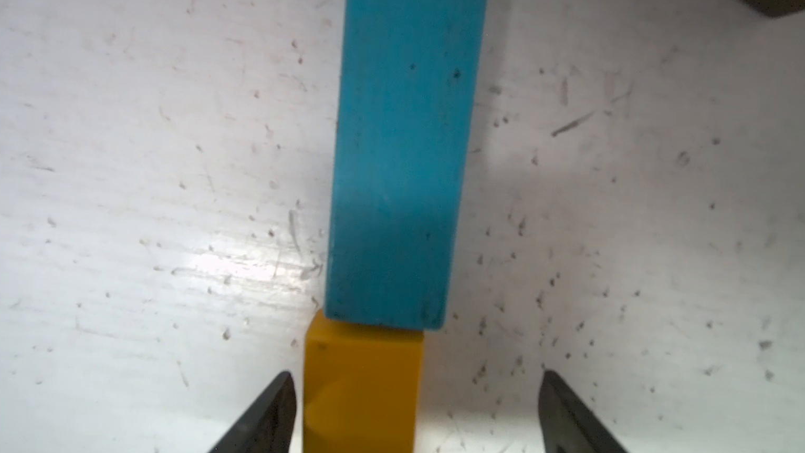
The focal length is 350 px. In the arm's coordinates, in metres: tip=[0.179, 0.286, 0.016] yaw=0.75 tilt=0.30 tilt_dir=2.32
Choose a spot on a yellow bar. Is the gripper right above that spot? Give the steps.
Yellow bar: at (362, 423)
Spot straight below the gripper: (421, 390)
Gap right in the picture: about -0.015 m
Gap up in the picture: about -0.003 m
Picture right, in the arm's axes = (cos(yaw), sin(yaw)) = (cos(0.75), sin(0.75)) = (0.732, 0.682)
Picture up, in the arm's axes = (-sin(yaw), cos(yaw)) = (-0.682, 0.732)
Move = gap right * picture right + gap up * picture up = -0.015 * (0.732, 0.682) + (-0.003) * (-0.682, 0.732) = (-0.009, -0.012) m
New position = tip + move = (0.179, 0.286) + (-0.009, -0.012) = (0.170, 0.274) m
Length of the move = sqrt((-0.009)^2 + (-0.012)^2) = 0.015 m
Lined up (within 0.02 m)? 0.015 < 0.02, so yes
